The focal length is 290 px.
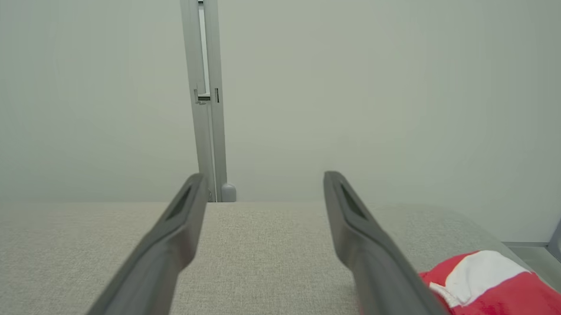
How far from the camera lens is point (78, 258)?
0.32 meters

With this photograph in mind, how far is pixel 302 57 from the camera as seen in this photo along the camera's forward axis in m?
0.60

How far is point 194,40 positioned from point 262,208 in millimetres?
383

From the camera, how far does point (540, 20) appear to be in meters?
0.56

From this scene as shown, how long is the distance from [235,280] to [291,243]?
3.60 inches

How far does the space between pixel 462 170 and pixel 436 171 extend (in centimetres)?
5.8

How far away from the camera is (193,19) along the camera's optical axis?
1.869 ft

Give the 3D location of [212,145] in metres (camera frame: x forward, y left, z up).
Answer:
(0.680, 0.163, 0.028)

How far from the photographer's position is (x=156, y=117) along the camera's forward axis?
2.137 ft

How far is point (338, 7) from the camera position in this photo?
560 millimetres

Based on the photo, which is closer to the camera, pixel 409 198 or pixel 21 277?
pixel 21 277

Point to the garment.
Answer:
(514, 312)

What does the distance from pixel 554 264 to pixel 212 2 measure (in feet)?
3.83

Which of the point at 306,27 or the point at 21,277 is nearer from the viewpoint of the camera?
the point at 21,277

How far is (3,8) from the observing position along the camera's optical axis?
21.24 inches

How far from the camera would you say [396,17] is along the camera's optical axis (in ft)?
1.85

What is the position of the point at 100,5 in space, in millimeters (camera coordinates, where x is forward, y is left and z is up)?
(552, 368, 314)

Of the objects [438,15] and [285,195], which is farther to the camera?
[285,195]
